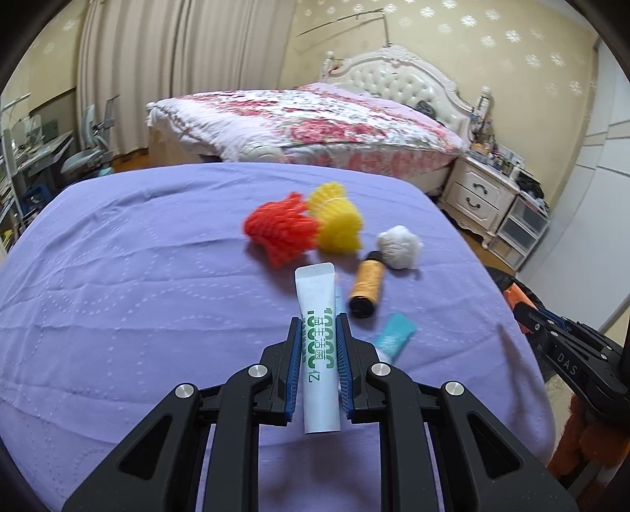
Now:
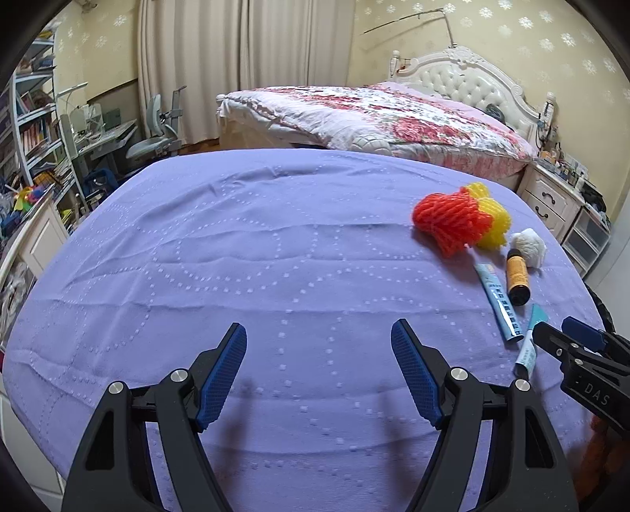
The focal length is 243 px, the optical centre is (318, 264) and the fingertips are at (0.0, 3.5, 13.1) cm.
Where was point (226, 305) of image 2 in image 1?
[82, 324]
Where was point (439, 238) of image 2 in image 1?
[267, 249]
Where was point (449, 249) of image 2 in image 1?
[274, 260]
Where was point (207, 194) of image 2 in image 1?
[91, 223]
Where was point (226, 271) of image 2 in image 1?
[86, 295]
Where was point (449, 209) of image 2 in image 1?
[267, 219]
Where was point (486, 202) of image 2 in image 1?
[334, 204]
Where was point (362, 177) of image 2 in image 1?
[226, 190]
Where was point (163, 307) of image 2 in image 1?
[49, 328]
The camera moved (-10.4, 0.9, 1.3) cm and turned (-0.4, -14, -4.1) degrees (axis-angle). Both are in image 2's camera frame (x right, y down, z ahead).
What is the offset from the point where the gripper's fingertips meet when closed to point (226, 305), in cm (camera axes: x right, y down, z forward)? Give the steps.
Match in image 1: (82, 324)
Lens distortion: too large to triangulate
Depth by eye ≈ 16.0 cm
Right of the camera ≈ -6.4 cm
Down from the camera ≈ 2.9 cm
From the fingertips = (right, down, depth) − fingertips = (-6.4, 2.9, 16.0) − (0.0, 3.5, 13.1) = (-6.4, -0.6, 2.9) cm
Would closing now pinch that exact spot? no
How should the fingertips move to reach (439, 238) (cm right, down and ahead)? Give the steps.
Match in image 1: (267, 249)
Lens distortion: too large to triangulate
Depth by eye ≈ 20.6 cm
Right of the camera ≈ 11.3 cm
Down from the camera ≈ -2.5 cm
From the fingertips = (right, down, depth) − fingertips = (11.3, -2.5, 20.6) − (0.0, 3.5, 13.1) = (11.3, -6.0, 7.5) cm
Would closing now pinch that exact spot? no
